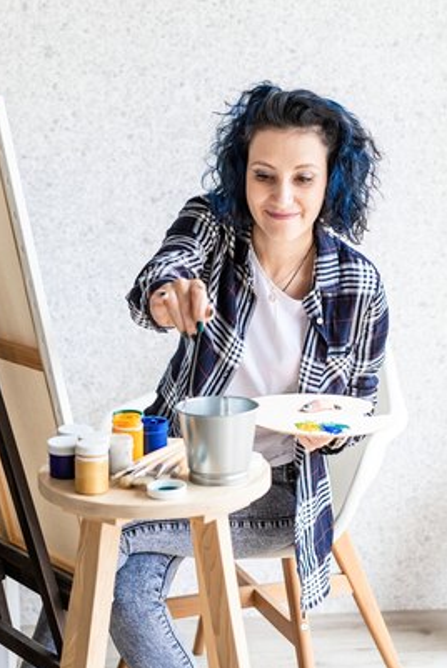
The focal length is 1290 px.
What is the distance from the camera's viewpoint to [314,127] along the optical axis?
214cm

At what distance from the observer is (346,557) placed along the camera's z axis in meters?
2.44

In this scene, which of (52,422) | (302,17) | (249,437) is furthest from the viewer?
(302,17)

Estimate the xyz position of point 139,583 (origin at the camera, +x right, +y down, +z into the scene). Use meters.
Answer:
(-0.14, 0.40, 2.09)

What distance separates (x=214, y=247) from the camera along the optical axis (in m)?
2.19

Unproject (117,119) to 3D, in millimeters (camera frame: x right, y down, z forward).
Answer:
(-227, -461, 2772)

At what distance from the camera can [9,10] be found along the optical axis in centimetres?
271

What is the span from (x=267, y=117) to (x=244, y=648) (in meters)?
0.92

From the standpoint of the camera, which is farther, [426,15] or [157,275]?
[426,15]

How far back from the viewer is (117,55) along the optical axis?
108 inches

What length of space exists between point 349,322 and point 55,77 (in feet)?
3.12

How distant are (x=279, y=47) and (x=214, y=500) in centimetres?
152

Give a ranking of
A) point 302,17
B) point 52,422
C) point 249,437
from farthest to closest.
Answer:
point 302,17
point 52,422
point 249,437

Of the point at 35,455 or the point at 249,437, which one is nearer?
the point at 249,437

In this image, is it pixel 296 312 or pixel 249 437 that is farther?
pixel 296 312

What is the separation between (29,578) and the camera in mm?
1990

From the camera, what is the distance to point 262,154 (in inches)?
83.4

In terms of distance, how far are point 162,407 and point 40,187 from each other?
2.52ft

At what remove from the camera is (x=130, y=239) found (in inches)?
111

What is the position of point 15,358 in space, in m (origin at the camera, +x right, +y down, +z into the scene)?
(-0.31, 0.04, 1.93)

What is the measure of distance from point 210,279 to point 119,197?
692mm

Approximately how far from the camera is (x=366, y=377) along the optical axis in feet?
7.29

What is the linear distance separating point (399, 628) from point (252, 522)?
890 millimetres
